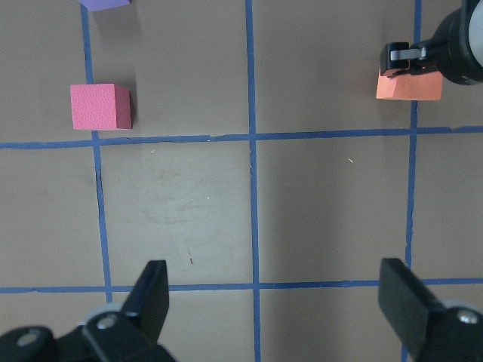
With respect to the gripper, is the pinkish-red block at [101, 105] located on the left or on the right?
My answer: left.
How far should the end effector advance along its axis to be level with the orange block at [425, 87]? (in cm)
Looks like 32.0cm.
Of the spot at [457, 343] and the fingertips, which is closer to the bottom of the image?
The spot at [457, 343] is closer to the bottom edge than the fingertips.
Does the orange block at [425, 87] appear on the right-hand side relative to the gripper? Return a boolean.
true
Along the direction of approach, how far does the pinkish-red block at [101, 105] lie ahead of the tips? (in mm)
Close to 327mm.
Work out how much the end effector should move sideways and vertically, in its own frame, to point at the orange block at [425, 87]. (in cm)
You'd move 20.7cm right and 9.4cm up.
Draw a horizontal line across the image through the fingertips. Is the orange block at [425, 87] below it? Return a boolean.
False.
